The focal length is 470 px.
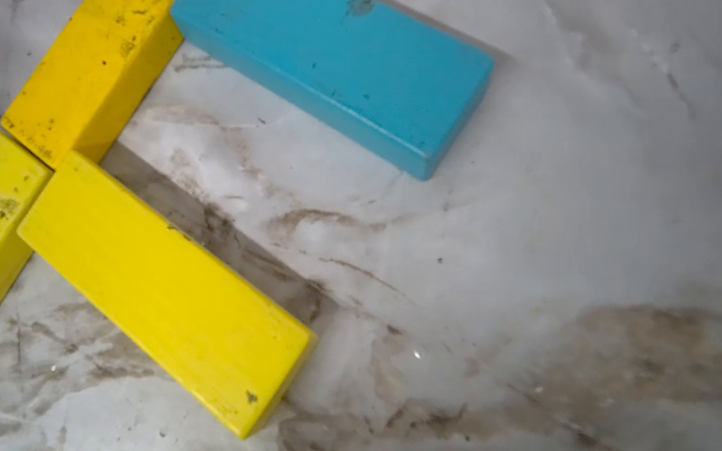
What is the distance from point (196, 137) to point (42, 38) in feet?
0.251

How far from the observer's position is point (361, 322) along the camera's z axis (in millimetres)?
124

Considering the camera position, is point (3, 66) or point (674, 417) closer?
point (674, 417)

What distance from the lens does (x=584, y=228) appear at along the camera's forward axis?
0.128 meters

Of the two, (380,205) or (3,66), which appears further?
(3,66)

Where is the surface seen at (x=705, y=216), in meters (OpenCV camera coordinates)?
(0.077, -0.001, 0.127)

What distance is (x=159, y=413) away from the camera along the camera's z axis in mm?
119

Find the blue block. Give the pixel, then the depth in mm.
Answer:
(329, 53), 128 mm

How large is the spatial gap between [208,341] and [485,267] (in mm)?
72

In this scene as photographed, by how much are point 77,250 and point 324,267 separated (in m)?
0.070

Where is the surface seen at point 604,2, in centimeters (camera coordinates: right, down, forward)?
(6.1, -5.3, 14.3)

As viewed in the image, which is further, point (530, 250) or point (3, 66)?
point (3, 66)

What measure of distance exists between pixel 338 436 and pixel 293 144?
3.03 inches

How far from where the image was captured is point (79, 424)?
0.392 ft

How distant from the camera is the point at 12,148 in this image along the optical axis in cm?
12.8

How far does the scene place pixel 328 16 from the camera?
131 millimetres

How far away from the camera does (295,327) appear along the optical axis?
0.360 feet

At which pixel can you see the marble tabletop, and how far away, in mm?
(618, 216), 128 mm

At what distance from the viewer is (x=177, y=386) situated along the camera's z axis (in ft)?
0.397
